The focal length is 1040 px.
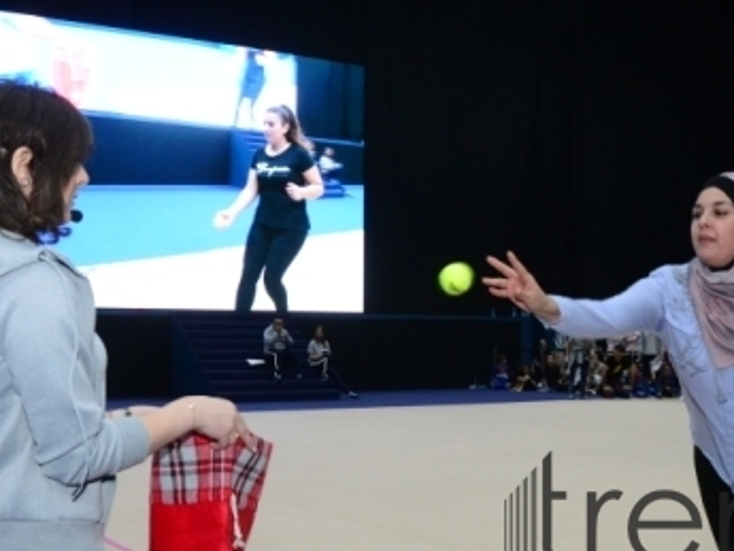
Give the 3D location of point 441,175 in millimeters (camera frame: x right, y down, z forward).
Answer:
(1405, -1875, 19584)

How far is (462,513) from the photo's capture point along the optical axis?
20.2 feet

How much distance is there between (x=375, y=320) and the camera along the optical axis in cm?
1872

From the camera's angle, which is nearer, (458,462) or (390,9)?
(458,462)

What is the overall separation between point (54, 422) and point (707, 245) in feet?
6.08

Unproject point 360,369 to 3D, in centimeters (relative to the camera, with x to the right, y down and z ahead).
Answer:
(-11, 169, 1869)

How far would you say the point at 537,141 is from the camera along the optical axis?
20.7 metres

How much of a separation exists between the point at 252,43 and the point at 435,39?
12.6ft

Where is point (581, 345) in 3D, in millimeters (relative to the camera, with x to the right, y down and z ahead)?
(3950, 1291, 18989)

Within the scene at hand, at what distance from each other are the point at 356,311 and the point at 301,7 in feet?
17.8

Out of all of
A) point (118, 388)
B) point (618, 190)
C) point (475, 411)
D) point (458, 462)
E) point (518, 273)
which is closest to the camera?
point (518, 273)

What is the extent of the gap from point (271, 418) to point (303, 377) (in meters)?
3.74

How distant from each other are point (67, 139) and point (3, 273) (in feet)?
0.79

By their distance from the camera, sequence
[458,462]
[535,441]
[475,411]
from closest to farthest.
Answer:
1. [458,462]
2. [535,441]
3. [475,411]

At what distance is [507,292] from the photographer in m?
2.73

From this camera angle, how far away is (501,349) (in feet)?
67.1

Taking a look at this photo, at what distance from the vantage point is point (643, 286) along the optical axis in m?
2.91

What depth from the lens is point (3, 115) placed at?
5.08 ft

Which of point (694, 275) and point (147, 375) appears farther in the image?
point (147, 375)

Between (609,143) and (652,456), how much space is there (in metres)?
13.9

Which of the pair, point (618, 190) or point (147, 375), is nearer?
point (147, 375)

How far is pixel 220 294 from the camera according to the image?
52.1 feet

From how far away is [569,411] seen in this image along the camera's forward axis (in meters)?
14.3
